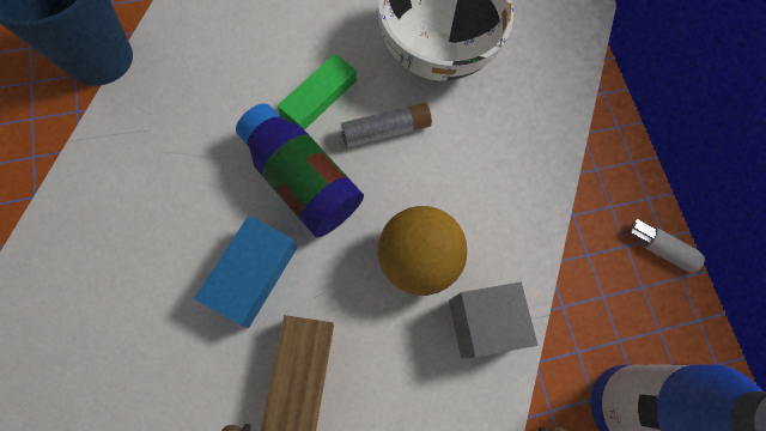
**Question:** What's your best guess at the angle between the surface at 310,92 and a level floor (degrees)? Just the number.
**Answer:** 0

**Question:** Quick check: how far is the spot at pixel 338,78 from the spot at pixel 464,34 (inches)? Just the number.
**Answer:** 4

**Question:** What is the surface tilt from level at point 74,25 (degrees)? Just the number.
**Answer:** 82

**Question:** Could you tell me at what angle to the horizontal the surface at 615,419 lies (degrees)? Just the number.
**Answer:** 90

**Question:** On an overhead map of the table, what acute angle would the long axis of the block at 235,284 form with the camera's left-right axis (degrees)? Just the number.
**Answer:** 62

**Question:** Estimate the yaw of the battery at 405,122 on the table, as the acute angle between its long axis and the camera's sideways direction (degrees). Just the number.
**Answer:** 17

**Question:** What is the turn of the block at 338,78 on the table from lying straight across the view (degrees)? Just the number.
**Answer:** 49

